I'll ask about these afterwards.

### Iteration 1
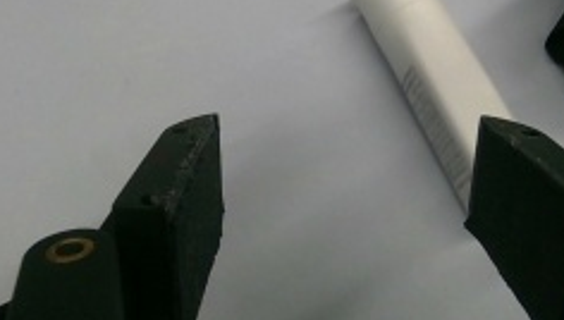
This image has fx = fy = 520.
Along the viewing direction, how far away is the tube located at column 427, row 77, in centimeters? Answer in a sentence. Along the camera's viewing axis, the tube located at column 427, row 77 is 15.0 cm out.
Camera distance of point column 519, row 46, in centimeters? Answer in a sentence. From where the picture was taken, point column 519, row 46 is about 17.7 cm away.
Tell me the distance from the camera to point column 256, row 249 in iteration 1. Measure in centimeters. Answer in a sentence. From where the picture was taken, point column 256, row 249 in iteration 1 is about 15.3 cm away.

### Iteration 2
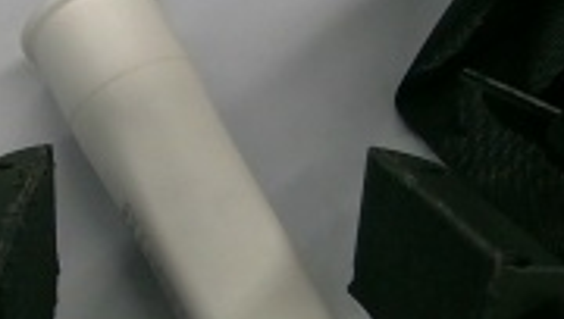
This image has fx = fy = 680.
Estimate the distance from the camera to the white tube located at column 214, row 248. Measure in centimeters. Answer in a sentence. From the look of it, the white tube located at column 214, row 248 is 10.2 cm from the camera.
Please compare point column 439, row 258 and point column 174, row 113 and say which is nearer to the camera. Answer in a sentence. Of point column 439, row 258 and point column 174, row 113, the shallower in depth is point column 439, row 258.

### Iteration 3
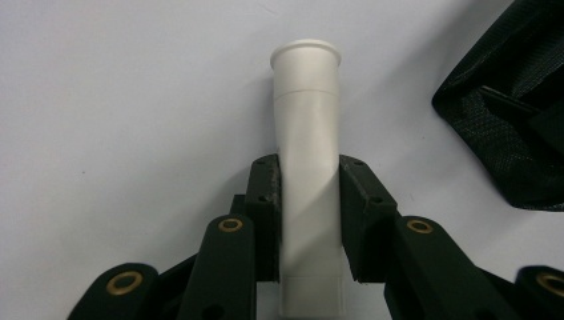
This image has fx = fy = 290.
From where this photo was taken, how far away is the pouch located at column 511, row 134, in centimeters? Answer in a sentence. Along the camera's viewing axis, the pouch located at column 511, row 134 is 9.3 cm out.
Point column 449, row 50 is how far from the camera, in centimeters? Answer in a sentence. Measured from the camera, point column 449, row 50 is 12.7 cm away.
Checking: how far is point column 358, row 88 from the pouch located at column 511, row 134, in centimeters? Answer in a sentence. From point column 358, row 88 to the pouch located at column 511, row 134 it is 5.6 cm.
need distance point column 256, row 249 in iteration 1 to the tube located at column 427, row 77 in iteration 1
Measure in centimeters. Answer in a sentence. The straight-line distance between point column 256, row 249 in iteration 1 and the tube located at column 427, row 77 in iteration 1 is 7.1 cm.
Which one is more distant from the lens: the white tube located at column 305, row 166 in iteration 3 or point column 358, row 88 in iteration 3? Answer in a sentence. Measured from the camera, the farther of the white tube located at column 305, row 166 in iteration 3 and point column 358, row 88 in iteration 3 is point column 358, row 88 in iteration 3.

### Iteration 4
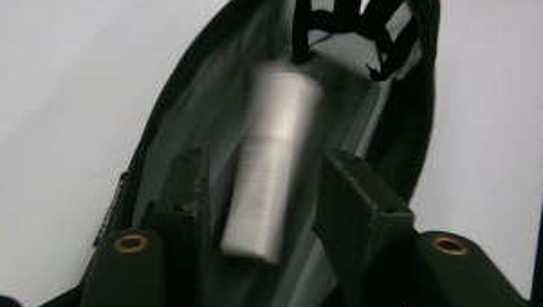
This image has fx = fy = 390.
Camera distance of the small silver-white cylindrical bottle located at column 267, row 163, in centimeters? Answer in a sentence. The camera depth at the small silver-white cylindrical bottle located at column 267, row 163 is 18.8 cm.
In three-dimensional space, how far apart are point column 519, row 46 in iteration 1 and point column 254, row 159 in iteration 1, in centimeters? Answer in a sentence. Point column 254, row 159 in iteration 1 lies at a distance from point column 519, row 46 in iteration 1 of about 10.2 cm.
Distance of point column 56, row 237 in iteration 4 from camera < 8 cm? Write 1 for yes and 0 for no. 0
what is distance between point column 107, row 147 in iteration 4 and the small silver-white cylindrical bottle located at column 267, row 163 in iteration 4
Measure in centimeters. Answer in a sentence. distance from point column 107, row 147 in iteration 4 to the small silver-white cylindrical bottle located at column 267, row 163 in iteration 4 is roughly 8.2 cm
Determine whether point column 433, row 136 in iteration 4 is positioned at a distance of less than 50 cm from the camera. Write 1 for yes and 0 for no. 1
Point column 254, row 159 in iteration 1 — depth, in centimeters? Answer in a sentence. The distance from the camera to point column 254, row 159 in iteration 1 comes out to 16.3 cm.
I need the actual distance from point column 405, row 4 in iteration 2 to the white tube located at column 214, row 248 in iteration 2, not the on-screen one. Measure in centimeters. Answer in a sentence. The distance from point column 405, row 4 in iteration 2 to the white tube located at column 214, row 248 in iteration 2 is 7.4 cm.
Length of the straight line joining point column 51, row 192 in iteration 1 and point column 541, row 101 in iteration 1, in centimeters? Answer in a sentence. The distance from point column 51, row 192 in iteration 1 to point column 541, row 101 in iteration 1 is 15.9 cm.
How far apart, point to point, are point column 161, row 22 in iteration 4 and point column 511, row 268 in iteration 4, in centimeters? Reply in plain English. Straight-line distance, point column 161, row 22 in iteration 4 to point column 511, row 268 in iteration 4: 22.3 cm.
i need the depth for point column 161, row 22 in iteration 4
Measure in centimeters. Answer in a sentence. The distance from the camera to point column 161, row 22 in iteration 4 comes out to 23.0 cm.
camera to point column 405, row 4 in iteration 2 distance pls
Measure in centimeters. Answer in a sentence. The z-distance from the camera to point column 405, row 4 in iteration 2 is 14.9 cm.
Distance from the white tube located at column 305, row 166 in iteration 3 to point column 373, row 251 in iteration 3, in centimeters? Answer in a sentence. Measured in 3D, the distance from point column 373, row 251 in iteration 3 to the white tube located at column 305, row 166 in iteration 3 is 3.0 cm.
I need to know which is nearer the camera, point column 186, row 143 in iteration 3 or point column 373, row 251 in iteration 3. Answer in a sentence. Looking at point column 186, row 143 in iteration 3 and point column 373, row 251 in iteration 3, what sits nearer the lens is point column 373, row 251 in iteration 3.
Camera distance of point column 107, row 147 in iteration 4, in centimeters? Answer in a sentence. From where the picture was taken, point column 107, row 147 in iteration 4 is about 19.0 cm away.
